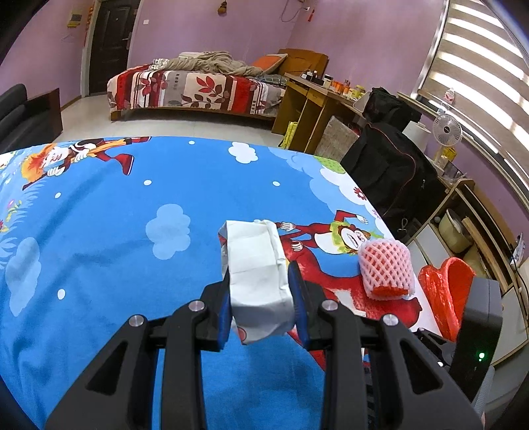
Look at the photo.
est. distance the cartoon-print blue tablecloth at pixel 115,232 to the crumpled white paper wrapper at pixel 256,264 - 192mm
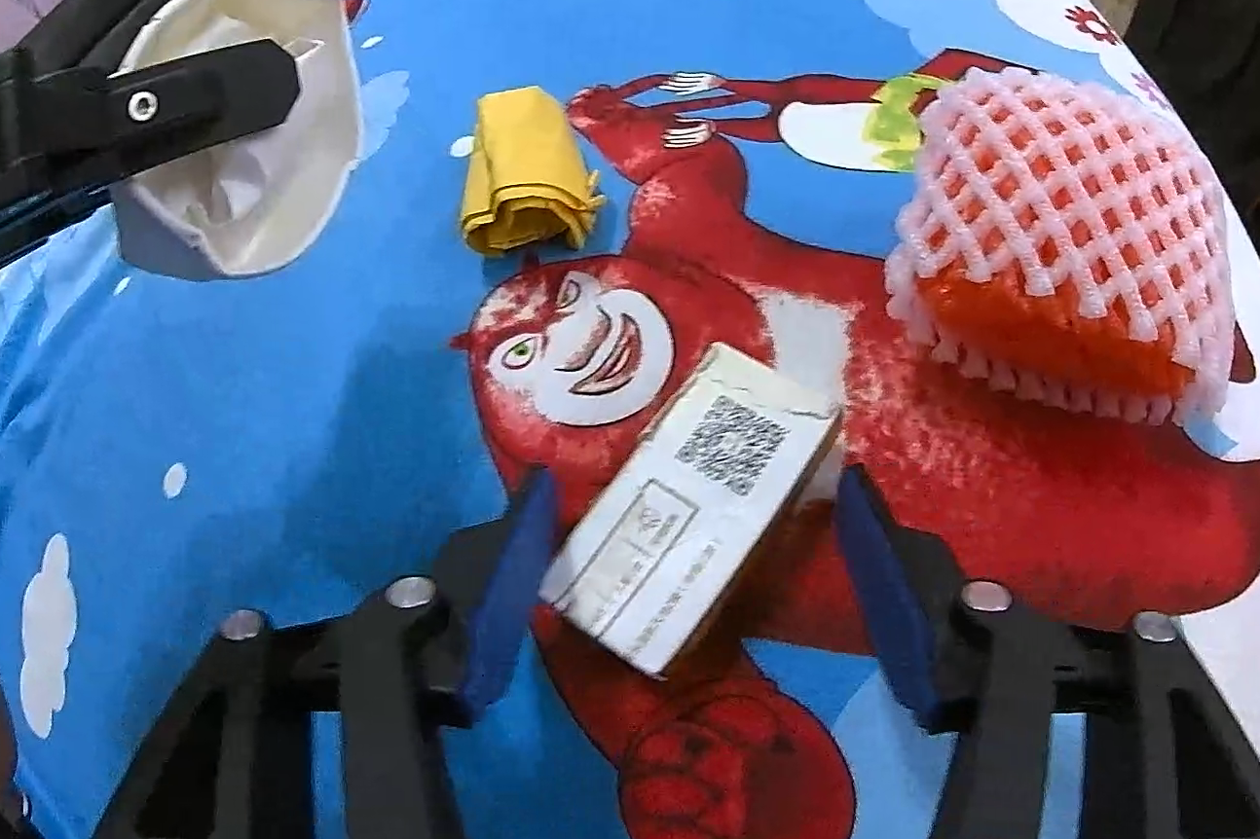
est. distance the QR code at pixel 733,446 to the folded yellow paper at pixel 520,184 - 91mm
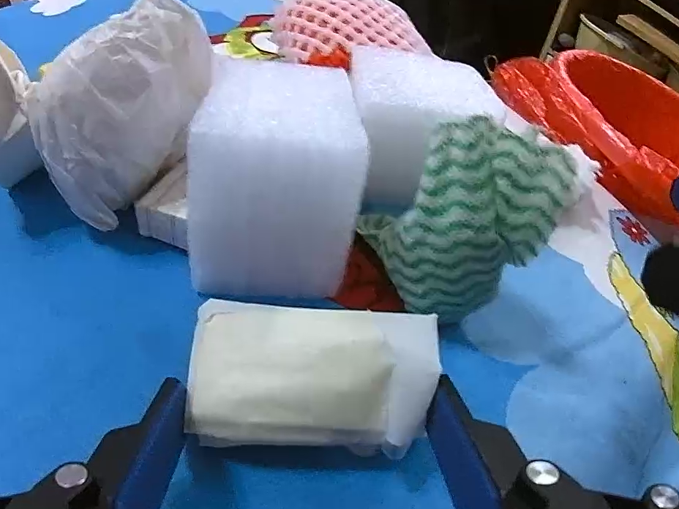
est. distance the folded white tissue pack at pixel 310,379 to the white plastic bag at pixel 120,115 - 107mm
